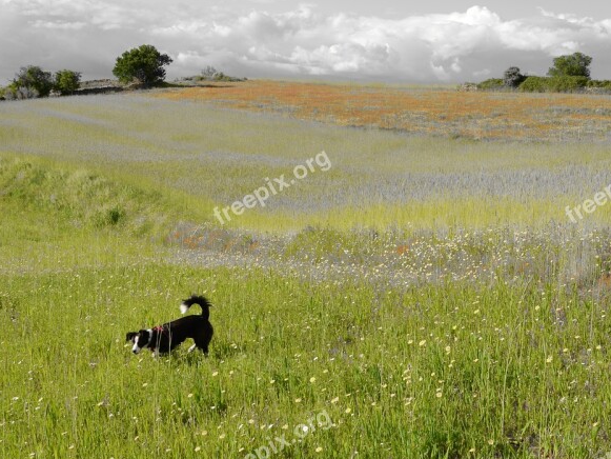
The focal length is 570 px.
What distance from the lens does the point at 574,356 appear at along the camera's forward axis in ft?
19.4

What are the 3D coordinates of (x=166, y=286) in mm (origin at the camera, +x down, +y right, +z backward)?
(1182, -2869, -11750)

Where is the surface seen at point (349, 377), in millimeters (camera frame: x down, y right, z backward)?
(1480, 442, -5747)

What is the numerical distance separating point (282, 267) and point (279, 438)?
8269 millimetres

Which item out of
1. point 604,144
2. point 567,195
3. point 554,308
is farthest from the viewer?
point 604,144

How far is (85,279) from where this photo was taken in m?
13.0

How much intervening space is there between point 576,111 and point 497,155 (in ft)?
68.6

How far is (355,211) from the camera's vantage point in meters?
19.8

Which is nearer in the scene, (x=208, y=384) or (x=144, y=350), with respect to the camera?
(x=208, y=384)

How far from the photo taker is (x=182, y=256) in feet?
53.7

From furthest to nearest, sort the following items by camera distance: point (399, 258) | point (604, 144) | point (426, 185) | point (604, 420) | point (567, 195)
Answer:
point (604, 144) > point (426, 185) > point (567, 195) > point (399, 258) > point (604, 420)

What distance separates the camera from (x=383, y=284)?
9.76 meters

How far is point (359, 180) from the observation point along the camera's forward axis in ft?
89.1

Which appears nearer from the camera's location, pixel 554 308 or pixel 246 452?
pixel 246 452

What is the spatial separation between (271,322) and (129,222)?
16.1 meters

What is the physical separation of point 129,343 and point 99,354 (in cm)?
43

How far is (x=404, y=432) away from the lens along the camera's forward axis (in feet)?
14.2

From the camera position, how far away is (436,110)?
2168 inches

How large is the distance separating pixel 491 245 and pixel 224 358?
24.1 feet

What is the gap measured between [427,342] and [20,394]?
4596mm

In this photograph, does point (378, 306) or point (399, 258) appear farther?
point (399, 258)

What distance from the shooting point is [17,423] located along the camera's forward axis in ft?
18.5

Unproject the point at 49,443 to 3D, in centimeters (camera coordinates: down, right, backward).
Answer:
(190, -227, -505)
